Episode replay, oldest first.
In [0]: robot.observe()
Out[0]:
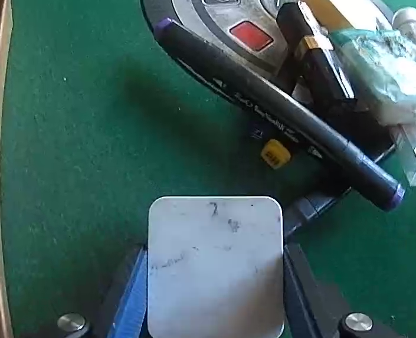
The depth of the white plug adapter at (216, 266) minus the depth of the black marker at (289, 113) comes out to -5.0 cm.
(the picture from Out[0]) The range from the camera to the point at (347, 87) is 16.7 cm.
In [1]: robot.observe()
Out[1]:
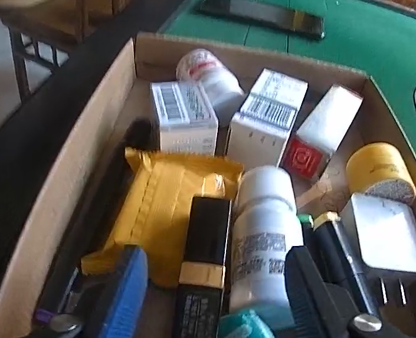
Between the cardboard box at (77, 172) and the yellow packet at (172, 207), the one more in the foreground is the yellow packet.
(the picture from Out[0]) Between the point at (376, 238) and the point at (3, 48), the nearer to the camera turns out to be the point at (3, 48).
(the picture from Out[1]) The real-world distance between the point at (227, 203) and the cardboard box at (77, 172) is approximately 8.9 cm.
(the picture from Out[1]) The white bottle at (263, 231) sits 15.1 cm from the camera.
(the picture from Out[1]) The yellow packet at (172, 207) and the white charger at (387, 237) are 11.0 cm apart.
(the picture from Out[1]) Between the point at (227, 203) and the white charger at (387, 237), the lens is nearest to the point at (227, 203).
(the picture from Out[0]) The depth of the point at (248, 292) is 10.3 cm.
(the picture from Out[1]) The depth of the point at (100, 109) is 21.6 cm.
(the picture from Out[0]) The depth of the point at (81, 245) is 13.6 cm.
